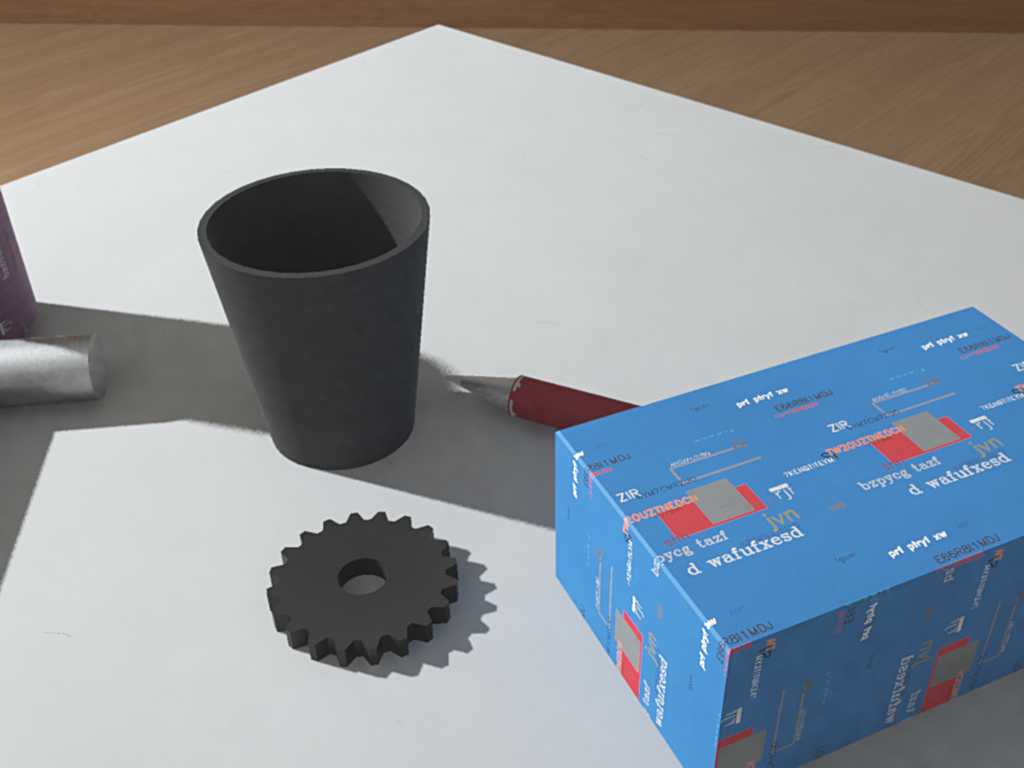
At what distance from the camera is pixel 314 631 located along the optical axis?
1.142ft

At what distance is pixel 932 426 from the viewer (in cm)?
33.5

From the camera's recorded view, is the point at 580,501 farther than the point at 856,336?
No

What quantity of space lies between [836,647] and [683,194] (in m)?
0.349

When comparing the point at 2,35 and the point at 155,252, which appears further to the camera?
the point at 2,35

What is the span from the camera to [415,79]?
2.405 feet

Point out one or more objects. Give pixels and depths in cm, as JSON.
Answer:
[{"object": "cup", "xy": [325, 324], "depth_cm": 37.3}]

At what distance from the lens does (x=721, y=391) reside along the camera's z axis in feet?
1.154

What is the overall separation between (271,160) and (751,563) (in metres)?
0.434

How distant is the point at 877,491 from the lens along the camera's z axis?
1.027ft

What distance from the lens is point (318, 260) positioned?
43.6 cm

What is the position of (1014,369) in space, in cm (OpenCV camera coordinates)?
(15.8, -0.5, 35.7)

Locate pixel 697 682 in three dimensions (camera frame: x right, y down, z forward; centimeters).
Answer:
(4.7, 7.6, 29.0)

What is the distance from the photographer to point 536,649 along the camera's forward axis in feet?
1.150

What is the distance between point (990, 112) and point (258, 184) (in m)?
2.593

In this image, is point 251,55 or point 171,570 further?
point 251,55

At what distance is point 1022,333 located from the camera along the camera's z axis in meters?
0.484

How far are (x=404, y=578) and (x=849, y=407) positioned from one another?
0.488ft
